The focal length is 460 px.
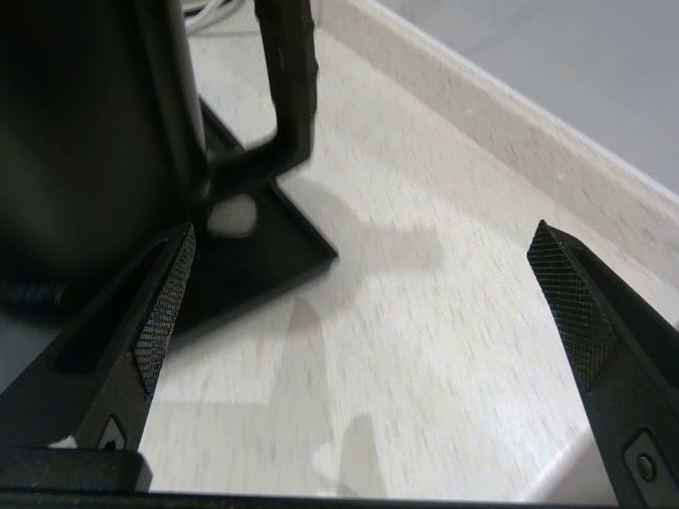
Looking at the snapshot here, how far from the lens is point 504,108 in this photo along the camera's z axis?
0.35 metres

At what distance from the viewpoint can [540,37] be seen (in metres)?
0.33

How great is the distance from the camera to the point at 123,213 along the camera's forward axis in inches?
8.19

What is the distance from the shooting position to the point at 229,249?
271 mm

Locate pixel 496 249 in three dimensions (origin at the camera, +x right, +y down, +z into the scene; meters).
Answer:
(0.107, -0.004, 0.313)

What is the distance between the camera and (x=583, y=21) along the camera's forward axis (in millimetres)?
304

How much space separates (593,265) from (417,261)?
193 mm

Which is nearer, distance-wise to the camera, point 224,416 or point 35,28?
point 35,28

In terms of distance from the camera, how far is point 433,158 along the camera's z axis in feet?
1.21

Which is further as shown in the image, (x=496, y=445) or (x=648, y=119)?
(x=648, y=119)

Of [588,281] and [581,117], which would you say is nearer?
[588,281]

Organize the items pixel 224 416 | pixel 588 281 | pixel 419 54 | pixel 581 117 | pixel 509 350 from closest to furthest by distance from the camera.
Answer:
pixel 588 281 < pixel 224 416 < pixel 509 350 < pixel 581 117 < pixel 419 54

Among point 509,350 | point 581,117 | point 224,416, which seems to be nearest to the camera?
point 224,416

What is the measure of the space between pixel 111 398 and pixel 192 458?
0.491ft

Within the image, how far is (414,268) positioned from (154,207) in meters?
0.16

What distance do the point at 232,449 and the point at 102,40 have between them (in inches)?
6.94

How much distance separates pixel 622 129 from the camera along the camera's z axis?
0.31 metres

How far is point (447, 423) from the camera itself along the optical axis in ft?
0.76

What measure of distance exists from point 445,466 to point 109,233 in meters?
0.20

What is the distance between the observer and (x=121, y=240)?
21.8 cm

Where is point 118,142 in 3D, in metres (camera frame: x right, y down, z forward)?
(-0.091, -0.046, 0.184)

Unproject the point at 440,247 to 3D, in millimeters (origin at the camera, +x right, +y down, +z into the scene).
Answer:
(67, -4, 308)

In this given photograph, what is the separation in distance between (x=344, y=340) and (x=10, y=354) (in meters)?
0.17
